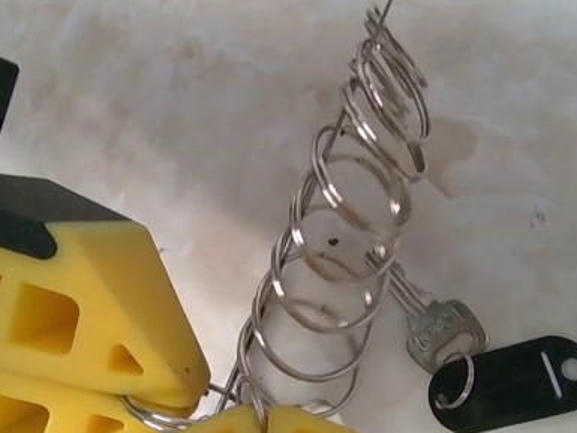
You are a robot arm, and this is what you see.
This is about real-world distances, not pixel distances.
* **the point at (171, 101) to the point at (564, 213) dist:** 7.7 inches
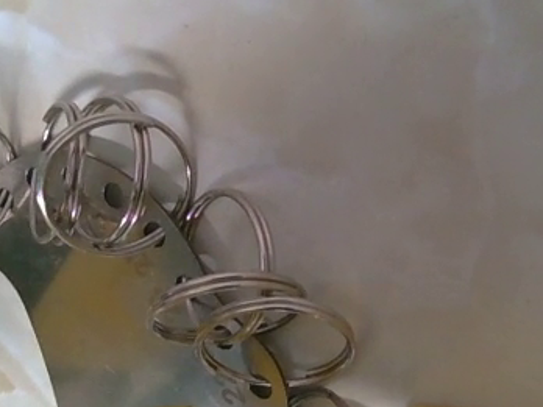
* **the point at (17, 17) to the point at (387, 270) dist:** 2.9 inches
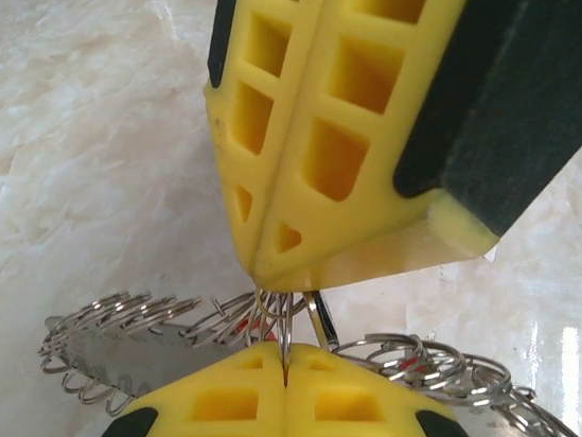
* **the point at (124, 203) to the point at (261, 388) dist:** 9.6 inches
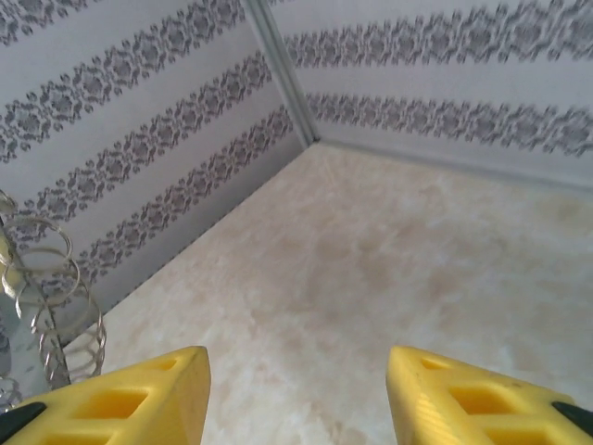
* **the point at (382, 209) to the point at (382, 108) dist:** 8.6 inches
